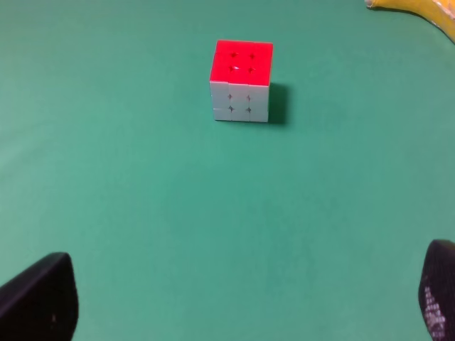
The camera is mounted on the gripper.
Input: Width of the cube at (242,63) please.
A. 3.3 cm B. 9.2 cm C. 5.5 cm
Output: C
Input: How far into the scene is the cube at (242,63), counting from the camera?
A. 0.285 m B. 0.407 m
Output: B
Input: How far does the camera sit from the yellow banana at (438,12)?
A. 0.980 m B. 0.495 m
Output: B
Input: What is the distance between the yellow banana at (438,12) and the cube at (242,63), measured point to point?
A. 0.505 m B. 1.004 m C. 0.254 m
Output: C
